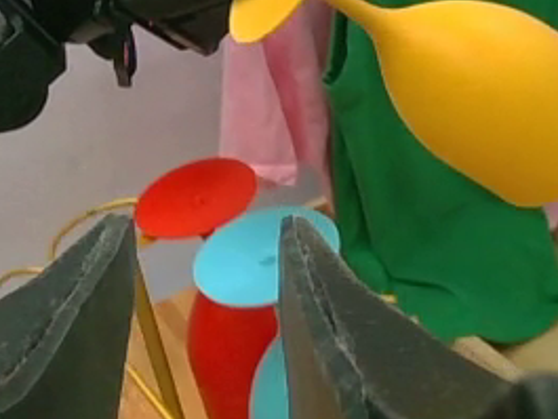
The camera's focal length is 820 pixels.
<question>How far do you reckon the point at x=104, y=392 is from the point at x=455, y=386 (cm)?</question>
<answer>5.9 cm</answer>
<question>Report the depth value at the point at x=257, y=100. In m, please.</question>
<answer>0.748 m</answer>
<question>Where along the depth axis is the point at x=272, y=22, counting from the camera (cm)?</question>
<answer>31.5 cm</answer>
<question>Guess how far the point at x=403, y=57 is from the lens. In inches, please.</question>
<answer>13.8 in</answer>
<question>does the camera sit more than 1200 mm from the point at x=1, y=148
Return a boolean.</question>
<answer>false</answer>
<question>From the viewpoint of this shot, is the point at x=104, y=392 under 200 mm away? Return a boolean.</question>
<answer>true</answer>
